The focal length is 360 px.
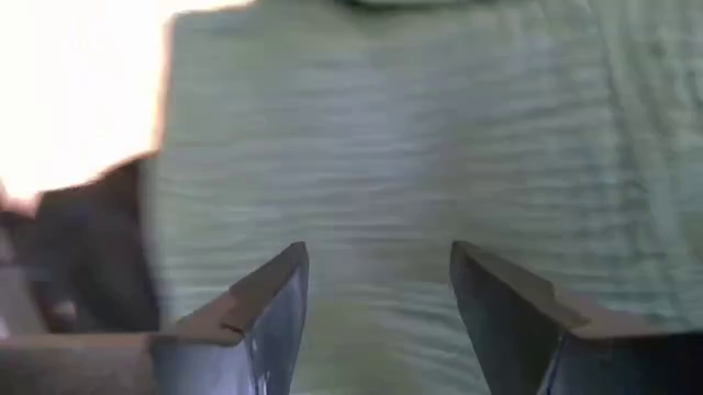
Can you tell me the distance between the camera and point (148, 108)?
6.65 inches

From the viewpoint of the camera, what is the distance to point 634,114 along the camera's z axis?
4.33 inches

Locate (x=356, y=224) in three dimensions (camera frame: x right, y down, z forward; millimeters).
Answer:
(2, 10, 134)

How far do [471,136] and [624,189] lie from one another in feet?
0.164

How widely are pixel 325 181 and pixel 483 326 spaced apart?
0.074 metres

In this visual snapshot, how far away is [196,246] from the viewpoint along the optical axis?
0.146 m

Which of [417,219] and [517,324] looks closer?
[517,324]

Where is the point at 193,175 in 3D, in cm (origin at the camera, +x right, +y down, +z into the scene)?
(-6.5, -1.0, 14.6)

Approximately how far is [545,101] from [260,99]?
10.3 centimetres

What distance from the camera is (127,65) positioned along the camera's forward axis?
0.542 feet

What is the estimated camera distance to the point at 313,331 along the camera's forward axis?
13.7cm

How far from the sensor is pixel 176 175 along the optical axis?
0.147 metres

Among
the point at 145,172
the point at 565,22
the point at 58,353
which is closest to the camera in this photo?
the point at 58,353

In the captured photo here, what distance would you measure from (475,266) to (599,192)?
56 millimetres

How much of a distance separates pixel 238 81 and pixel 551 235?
130 millimetres

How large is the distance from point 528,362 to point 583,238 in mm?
65

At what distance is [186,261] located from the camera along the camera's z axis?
147 millimetres

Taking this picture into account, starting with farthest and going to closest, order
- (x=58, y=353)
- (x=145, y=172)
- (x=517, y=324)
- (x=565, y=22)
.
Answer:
1. (x=145, y=172)
2. (x=565, y=22)
3. (x=517, y=324)
4. (x=58, y=353)

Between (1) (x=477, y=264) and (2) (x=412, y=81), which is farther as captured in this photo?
(2) (x=412, y=81)

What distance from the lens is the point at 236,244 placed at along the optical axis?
0.472ft

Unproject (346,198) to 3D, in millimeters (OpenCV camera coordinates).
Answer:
(-2, 0, 134)

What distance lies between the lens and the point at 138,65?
166mm
